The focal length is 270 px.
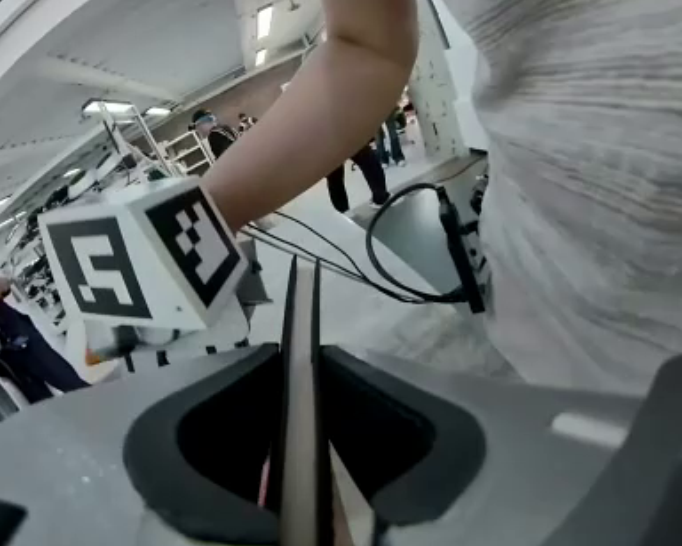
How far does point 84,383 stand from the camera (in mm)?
1088

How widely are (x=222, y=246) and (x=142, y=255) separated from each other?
5.4 centimetres

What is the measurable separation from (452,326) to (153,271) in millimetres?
386

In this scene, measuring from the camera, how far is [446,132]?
2.778 meters

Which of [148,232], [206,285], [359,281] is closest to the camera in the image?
[148,232]

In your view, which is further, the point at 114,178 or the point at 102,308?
the point at 114,178

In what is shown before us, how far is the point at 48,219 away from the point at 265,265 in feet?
2.070

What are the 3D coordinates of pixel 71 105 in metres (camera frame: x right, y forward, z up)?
(-3.814, 2.146, 2.200)

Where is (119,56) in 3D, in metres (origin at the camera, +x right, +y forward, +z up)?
(-2.643, 1.856, 2.521)

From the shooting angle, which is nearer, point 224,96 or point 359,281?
point 359,281

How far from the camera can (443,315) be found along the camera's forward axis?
40.7 cm

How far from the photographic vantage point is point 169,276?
0.305 ft

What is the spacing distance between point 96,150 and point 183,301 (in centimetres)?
248.2

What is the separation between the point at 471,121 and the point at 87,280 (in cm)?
307.1

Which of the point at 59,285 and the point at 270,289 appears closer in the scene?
the point at 59,285

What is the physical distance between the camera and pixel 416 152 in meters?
3.627

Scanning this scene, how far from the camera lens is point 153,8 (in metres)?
1.413

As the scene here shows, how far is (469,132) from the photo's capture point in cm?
244.6

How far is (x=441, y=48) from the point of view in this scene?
204.6 centimetres

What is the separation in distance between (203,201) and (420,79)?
346.9 cm

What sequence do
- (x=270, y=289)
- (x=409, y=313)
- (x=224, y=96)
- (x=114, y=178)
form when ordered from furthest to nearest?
(x=224, y=96) → (x=114, y=178) → (x=270, y=289) → (x=409, y=313)

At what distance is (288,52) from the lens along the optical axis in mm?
4466

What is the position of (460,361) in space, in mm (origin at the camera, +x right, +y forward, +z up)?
(155, 345, -118)
